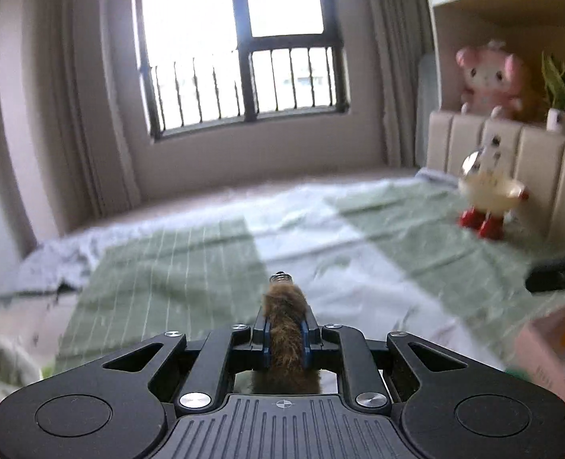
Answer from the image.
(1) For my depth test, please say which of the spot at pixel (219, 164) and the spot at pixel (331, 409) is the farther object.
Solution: the spot at pixel (219, 164)
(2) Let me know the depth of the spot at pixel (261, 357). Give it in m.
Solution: 0.09 m
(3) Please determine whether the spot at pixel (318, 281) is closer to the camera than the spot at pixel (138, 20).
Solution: yep
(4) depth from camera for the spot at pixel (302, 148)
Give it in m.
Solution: 2.02 m
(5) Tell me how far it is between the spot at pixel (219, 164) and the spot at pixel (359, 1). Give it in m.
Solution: 1.58 m
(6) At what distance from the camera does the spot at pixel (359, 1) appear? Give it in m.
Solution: 1.64 m
